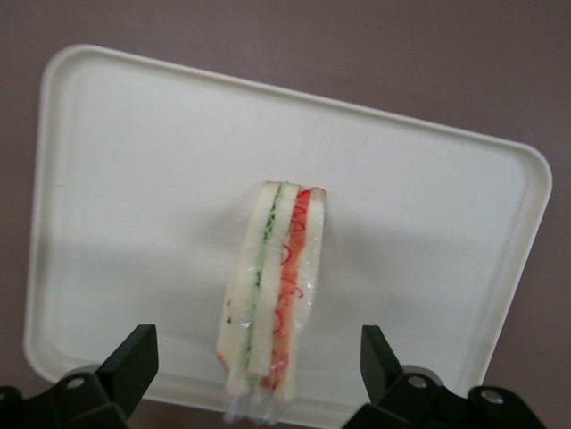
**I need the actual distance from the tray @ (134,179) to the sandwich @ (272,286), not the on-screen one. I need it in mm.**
141 millimeters.

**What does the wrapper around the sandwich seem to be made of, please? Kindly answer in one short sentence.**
The wrapper seems to be made of clear plastic.

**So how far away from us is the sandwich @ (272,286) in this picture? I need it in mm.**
207 millimeters.

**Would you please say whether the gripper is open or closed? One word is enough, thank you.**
Open

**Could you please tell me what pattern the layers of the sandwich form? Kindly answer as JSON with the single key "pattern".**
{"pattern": "stripes"}

